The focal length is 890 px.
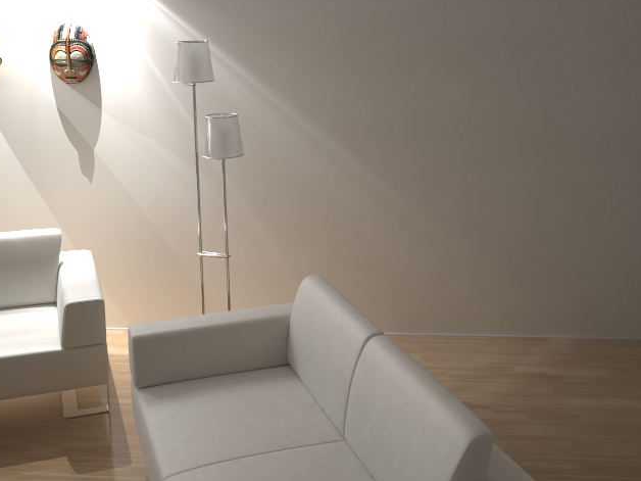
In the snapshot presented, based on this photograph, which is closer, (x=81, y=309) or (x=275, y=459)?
(x=275, y=459)

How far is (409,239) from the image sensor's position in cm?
494

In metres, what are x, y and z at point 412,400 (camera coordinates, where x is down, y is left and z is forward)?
(0.45, -0.26, 2.64)

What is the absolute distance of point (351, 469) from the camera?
9.52 ft

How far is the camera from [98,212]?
5.13m

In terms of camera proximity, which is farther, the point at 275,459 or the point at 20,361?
the point at 20,361

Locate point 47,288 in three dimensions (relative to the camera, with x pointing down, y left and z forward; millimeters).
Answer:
(230, 1348, 4504)

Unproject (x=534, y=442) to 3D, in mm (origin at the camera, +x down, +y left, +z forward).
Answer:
(821, -884, 3879)

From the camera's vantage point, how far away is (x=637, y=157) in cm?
468

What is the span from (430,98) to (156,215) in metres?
1.67

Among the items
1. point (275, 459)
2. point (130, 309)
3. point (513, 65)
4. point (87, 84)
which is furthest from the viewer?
point (130, 309)

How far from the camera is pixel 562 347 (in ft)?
15.9

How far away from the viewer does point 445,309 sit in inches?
198

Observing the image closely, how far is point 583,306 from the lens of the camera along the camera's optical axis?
4919mm

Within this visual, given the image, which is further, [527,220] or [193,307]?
[193,307]

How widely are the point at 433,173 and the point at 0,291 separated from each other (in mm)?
2281

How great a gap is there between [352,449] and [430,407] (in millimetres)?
551

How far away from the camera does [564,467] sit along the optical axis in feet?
12.1

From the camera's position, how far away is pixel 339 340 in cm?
320

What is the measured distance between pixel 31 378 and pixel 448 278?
2214 millimetres

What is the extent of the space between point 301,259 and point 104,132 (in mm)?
1318

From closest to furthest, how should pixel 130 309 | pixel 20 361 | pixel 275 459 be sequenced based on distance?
1. pixel 275 459
2. pixel 20 361
3. pixel 130 309

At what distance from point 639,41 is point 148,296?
3.03 meters
